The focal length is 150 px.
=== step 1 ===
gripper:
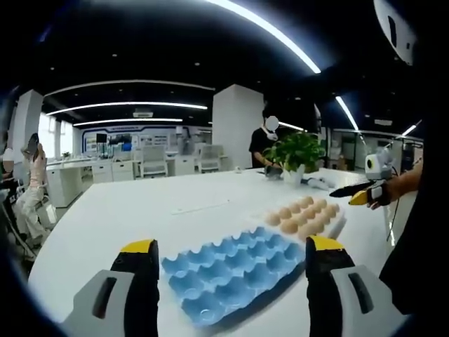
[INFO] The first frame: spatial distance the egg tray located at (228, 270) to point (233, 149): 3.2 meters.
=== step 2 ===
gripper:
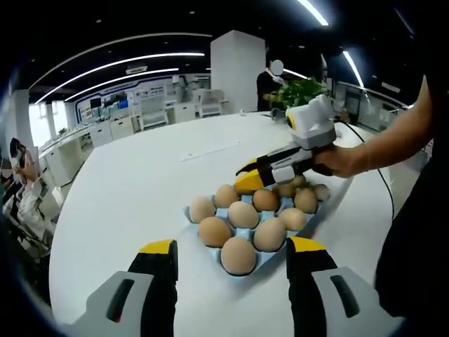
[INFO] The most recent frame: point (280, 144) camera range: 0.6 meters.
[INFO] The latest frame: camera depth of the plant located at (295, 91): 0.7 meters.
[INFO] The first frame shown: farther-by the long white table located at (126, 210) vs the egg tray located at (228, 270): 0.2 meters.
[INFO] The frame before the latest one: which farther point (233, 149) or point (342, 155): Point (342, 155).
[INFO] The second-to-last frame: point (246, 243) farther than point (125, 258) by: 0.2 meters.
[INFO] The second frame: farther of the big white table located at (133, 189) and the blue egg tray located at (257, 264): The big white table.
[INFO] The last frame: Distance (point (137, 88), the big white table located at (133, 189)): 7.4 meters.
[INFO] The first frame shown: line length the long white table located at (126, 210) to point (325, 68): 3.4 meters.
